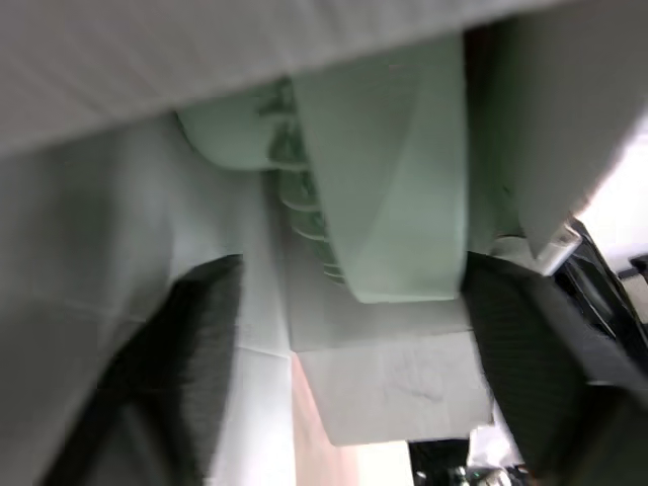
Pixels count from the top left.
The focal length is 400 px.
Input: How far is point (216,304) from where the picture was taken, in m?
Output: 0.076
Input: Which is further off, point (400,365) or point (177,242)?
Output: point (400,365)
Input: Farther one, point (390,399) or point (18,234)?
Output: point (390,399)
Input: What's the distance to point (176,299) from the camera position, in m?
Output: 0.076
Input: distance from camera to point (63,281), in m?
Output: 0.070
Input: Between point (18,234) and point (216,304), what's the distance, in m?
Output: 0.034
